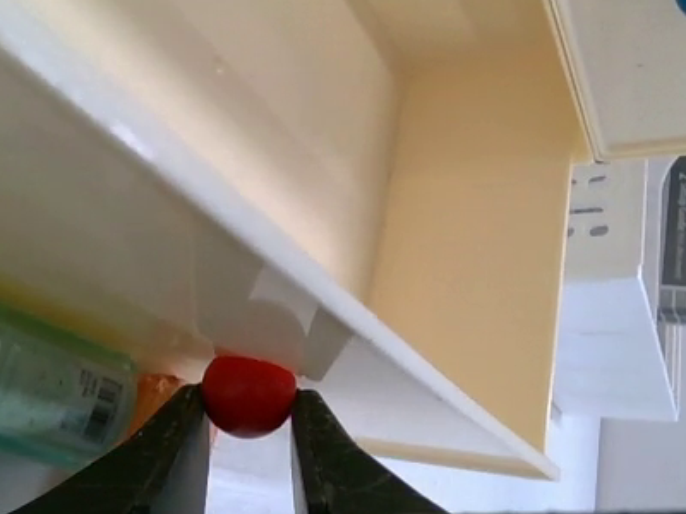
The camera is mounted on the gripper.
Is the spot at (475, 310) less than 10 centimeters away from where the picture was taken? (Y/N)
N
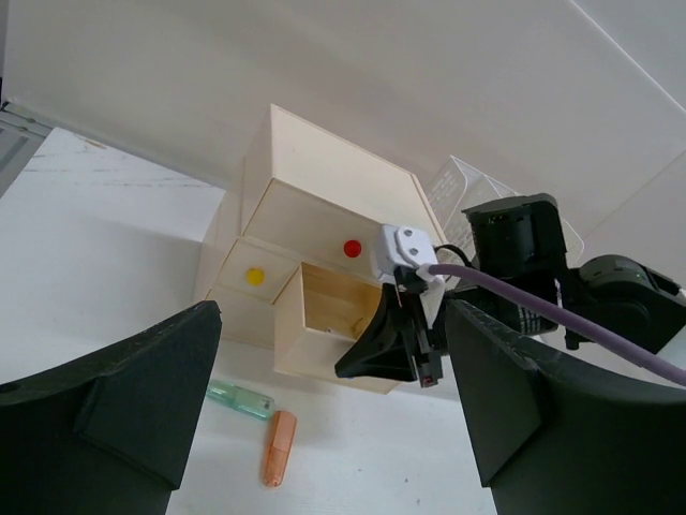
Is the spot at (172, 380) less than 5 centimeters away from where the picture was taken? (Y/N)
N
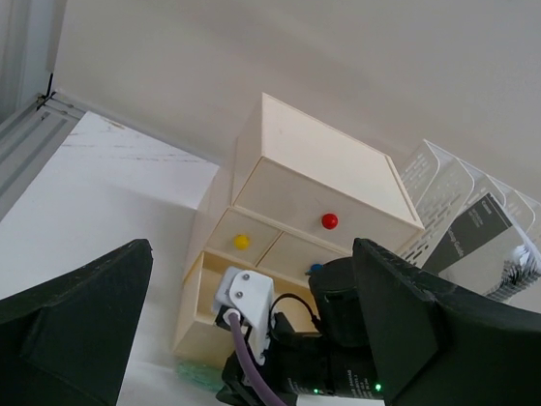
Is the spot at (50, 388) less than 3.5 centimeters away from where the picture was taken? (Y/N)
N
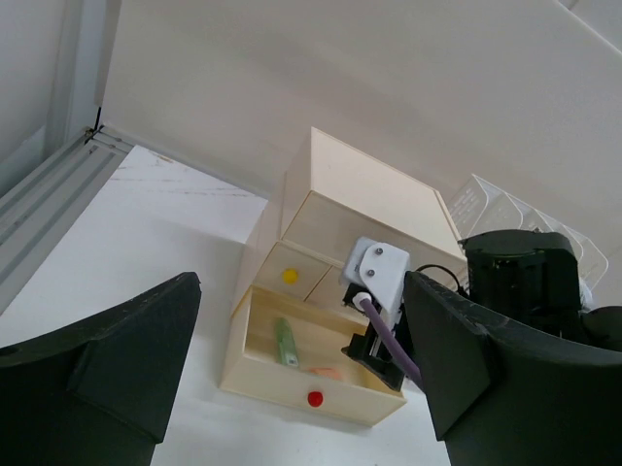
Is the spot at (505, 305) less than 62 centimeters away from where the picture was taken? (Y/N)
Y
